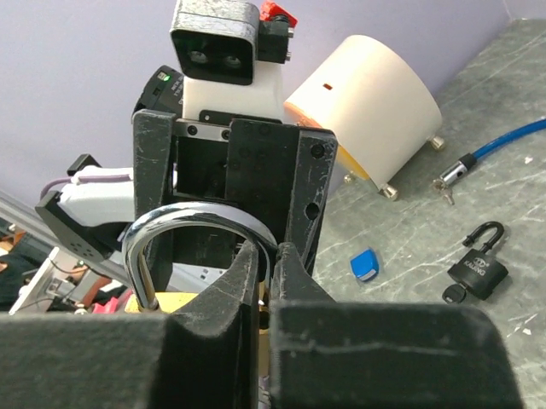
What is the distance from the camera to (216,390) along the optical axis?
0.180 feet

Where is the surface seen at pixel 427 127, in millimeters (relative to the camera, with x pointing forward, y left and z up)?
(628, -268, 134)

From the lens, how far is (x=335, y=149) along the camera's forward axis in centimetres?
20.2

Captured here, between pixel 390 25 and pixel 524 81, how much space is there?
0.281m

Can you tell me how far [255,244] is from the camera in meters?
0.135

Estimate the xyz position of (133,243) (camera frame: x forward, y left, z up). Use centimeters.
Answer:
(14.5, 5.4, -1.5)

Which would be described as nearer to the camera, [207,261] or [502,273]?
[207,261]

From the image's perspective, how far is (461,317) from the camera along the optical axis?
0.106 feet

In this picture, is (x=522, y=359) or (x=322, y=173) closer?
(x=322, y=173)

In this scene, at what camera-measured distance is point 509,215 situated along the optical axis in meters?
0.490

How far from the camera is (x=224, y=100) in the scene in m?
0.219

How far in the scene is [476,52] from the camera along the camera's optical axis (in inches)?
31.47

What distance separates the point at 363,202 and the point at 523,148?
0.302m

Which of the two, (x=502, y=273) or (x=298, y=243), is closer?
(x=298, y=243)

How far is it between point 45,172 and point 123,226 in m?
0.370

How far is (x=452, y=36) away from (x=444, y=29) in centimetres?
2.5

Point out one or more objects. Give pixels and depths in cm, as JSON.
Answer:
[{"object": "shackle", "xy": [176, 217], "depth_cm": 14.0}]

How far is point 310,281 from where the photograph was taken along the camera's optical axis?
97 millimetres
